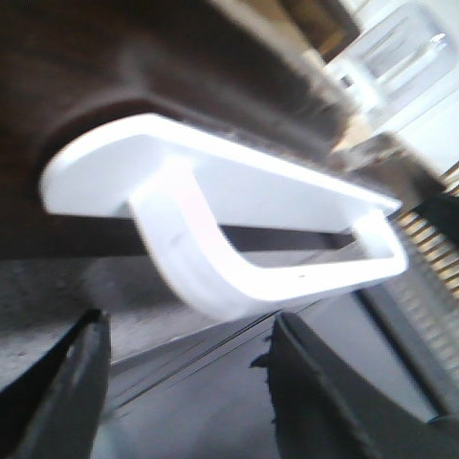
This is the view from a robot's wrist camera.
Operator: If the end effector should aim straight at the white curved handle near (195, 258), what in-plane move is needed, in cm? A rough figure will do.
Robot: 0 centimeters right / 3 centimeters up.
